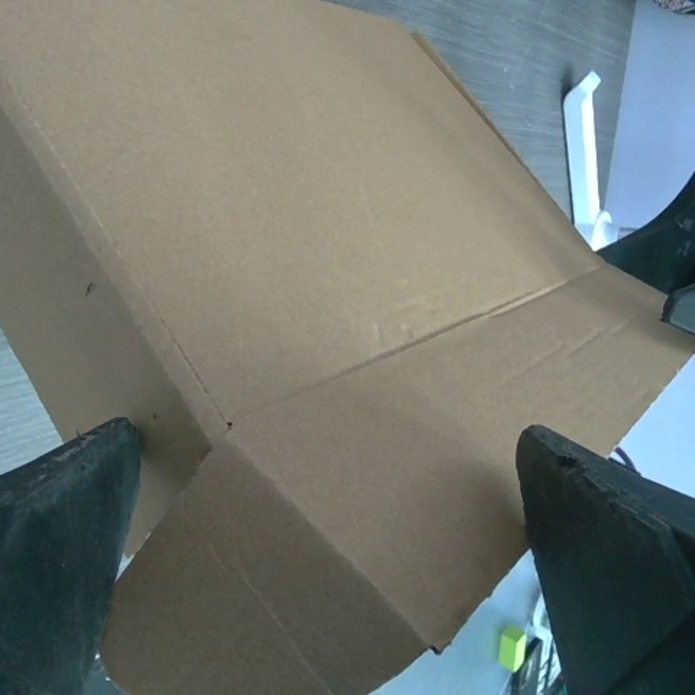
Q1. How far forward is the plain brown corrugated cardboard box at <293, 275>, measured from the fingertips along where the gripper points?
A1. Something like 0.042 meters.

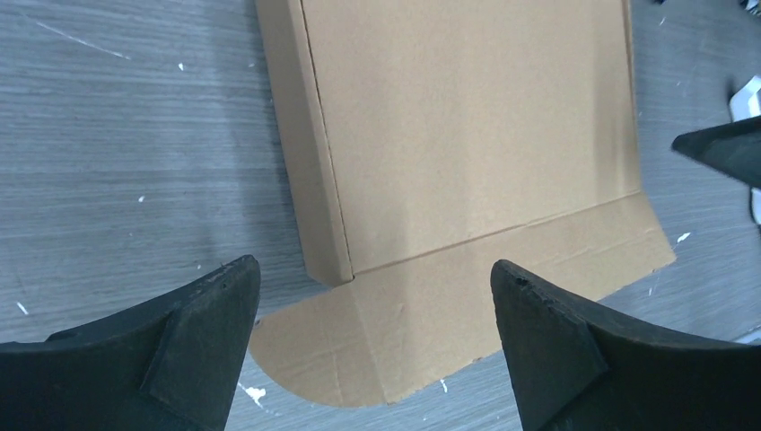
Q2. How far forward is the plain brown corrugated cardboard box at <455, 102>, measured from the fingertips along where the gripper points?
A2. Something like 0.105 meters.

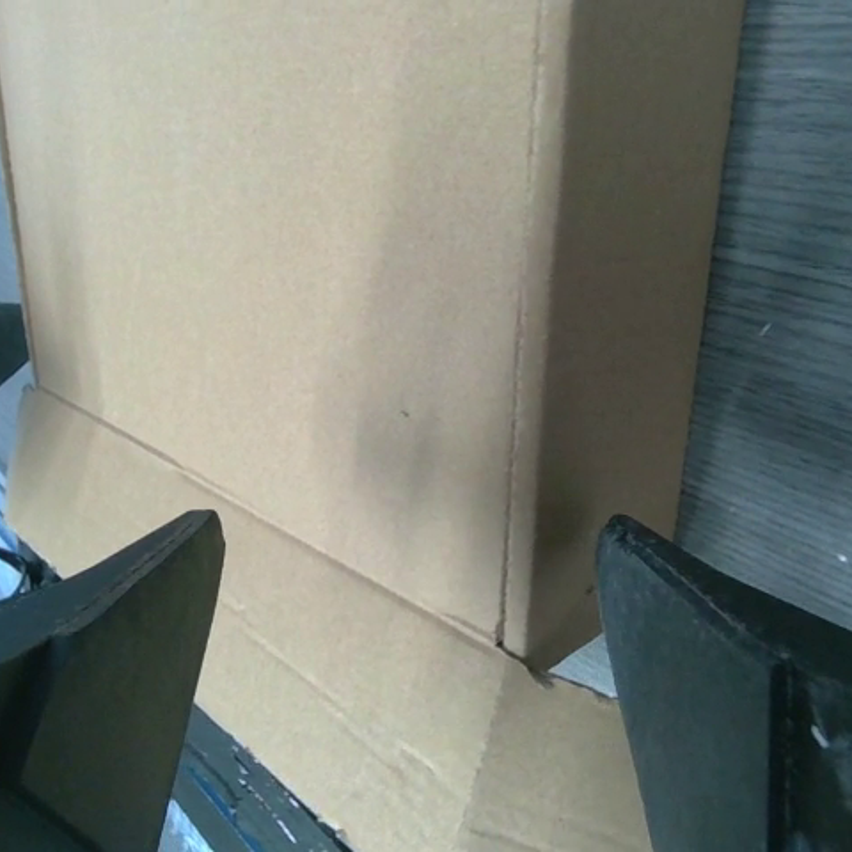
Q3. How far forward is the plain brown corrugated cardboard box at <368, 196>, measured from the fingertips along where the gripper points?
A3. Something like 0.051 meters.

